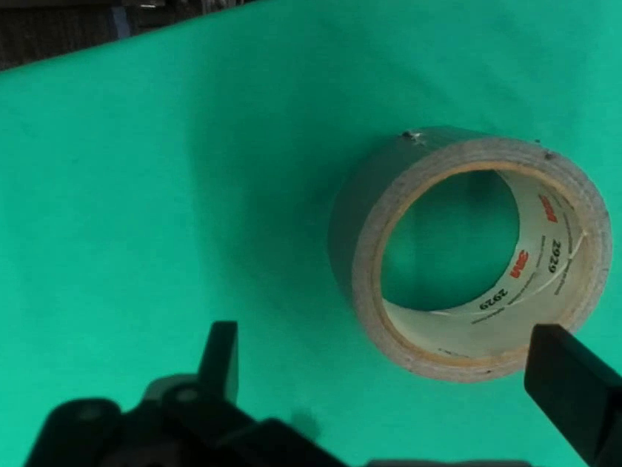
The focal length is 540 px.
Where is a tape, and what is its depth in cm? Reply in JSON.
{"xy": [460, 343], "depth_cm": 22.9}
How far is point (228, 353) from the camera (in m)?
0.134
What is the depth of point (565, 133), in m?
0.244
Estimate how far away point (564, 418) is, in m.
0.140
